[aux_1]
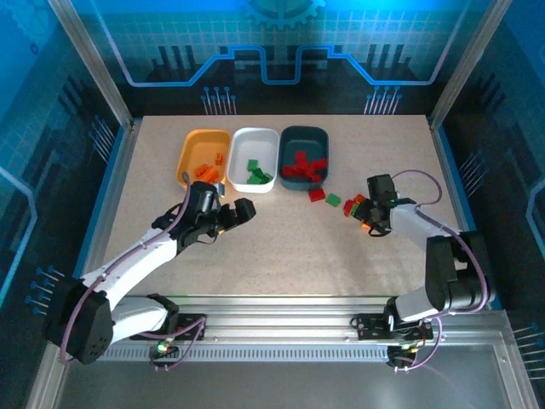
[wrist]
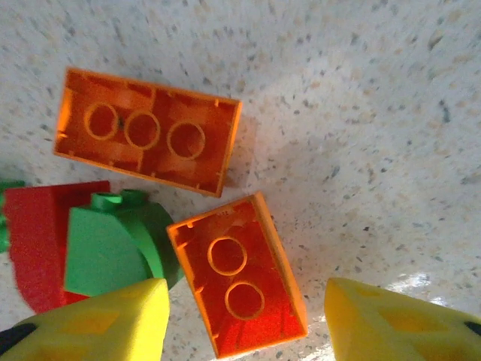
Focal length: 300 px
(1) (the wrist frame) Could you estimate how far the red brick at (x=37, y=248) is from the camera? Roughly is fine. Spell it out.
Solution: Ninety-eight millimetres
